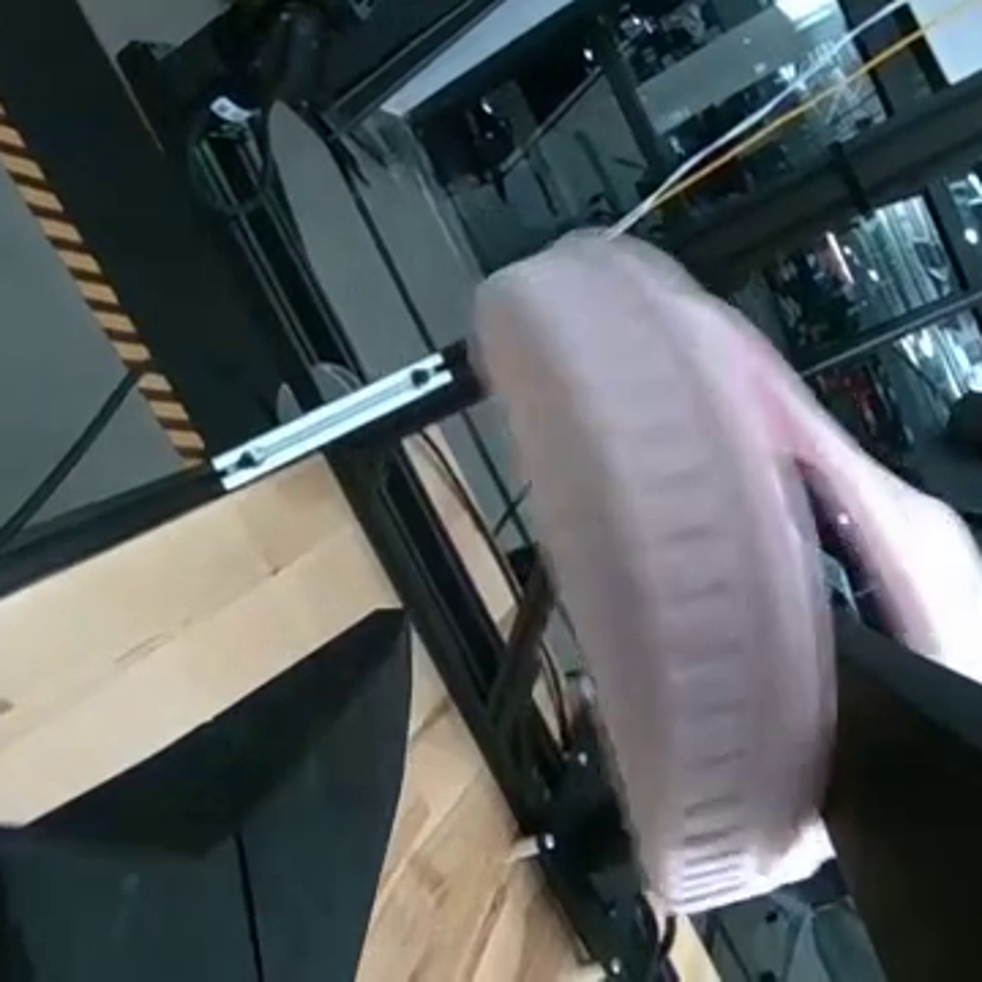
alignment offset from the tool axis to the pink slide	Right by 0.6cm; up by 2.7cm.
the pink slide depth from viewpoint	9.4cm.
